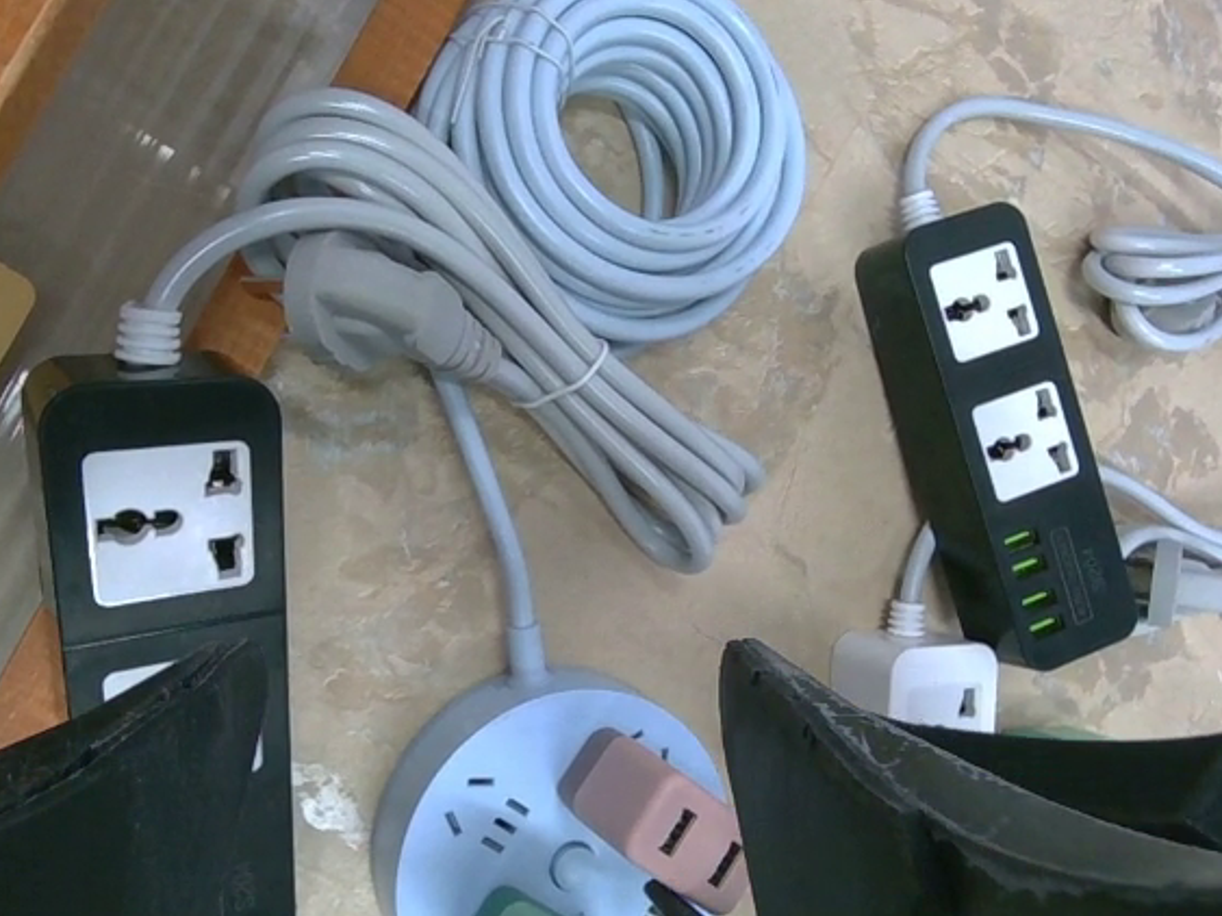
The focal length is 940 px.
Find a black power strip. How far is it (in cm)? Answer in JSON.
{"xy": [999, 456], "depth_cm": 31.9}
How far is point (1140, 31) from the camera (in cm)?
38.2
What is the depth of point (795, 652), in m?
0.337
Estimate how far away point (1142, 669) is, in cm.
40.4
